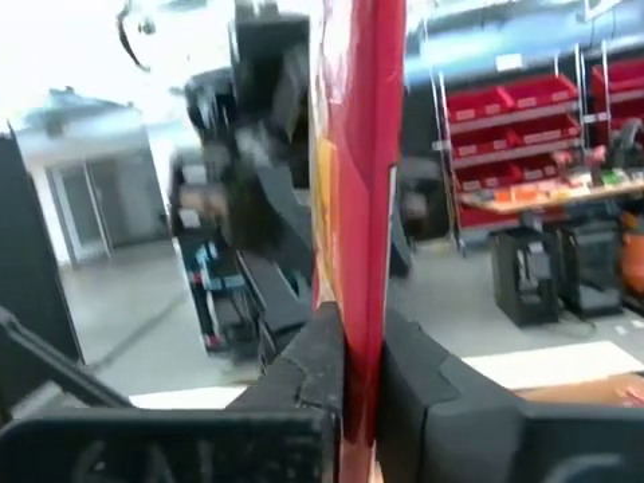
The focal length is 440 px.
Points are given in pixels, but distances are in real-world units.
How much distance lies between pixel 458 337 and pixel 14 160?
3111mm

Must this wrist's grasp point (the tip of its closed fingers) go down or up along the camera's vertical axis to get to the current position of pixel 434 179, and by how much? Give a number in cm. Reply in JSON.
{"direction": "up", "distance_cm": 6.4}

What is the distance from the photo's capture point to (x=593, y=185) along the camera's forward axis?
2.58 metres

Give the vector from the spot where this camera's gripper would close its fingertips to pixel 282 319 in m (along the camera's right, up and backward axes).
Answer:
(-0.044, -0.057, -0.310)

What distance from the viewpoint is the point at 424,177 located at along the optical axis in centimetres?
31.0

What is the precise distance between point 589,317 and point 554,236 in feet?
1.60

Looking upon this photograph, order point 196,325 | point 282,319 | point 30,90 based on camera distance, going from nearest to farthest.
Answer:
point 282,319 < point 196,325 < point 30,90

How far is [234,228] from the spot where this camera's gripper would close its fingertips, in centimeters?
16.6

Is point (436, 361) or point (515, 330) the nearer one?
point (436, 361)

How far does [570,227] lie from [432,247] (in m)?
1.92

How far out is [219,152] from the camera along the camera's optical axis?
10.04 inches

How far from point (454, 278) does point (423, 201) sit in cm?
334.5

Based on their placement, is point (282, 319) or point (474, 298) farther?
point (474, 298)

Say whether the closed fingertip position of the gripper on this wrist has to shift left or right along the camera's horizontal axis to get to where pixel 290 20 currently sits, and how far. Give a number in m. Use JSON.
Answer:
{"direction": "left", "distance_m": 0.027}

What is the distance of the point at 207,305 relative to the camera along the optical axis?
2.66 metres

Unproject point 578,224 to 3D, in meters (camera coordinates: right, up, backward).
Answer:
(1.503, 0.098, -2.580)

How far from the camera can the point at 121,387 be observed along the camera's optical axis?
2.60 meters

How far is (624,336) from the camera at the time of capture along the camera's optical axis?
86.54 inches

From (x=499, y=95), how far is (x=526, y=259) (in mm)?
1743

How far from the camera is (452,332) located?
260.8 centimetres

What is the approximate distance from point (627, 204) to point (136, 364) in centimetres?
327.4

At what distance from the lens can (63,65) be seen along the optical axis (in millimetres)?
4016

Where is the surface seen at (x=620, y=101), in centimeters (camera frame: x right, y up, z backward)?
(240.8, 113.2, -356.6)

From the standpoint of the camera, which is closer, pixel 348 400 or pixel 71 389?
pixel 348 400

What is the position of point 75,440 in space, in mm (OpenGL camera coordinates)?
(-20, -16, -34)

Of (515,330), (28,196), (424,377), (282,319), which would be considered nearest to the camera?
(424,377)

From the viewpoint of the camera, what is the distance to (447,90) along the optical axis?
3.73 metres
